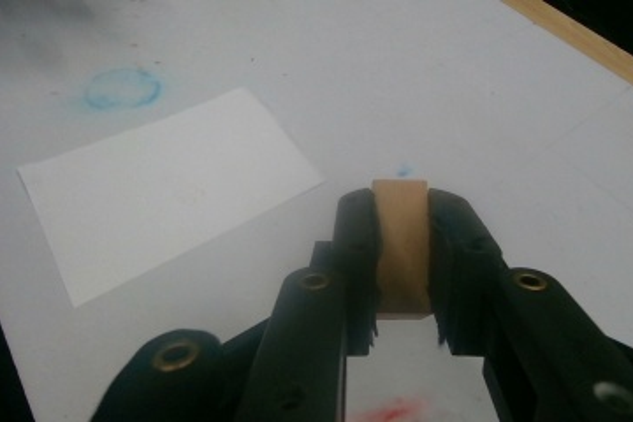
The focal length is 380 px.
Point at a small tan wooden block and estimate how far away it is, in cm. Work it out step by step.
Position in the image: (401, 241)
Endpoints: (399, 180), (405, 319)
Size in the image = √((405 - 399)² + (319 - 180)²) = 139 px
Physical size ≈ 3.7 cm
Depth = focal length · physical size / size in the image = 380 · 3.7 / 139 = 10.1 cm
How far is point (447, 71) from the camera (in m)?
0.34
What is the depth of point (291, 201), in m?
0.24
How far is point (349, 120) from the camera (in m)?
0.28
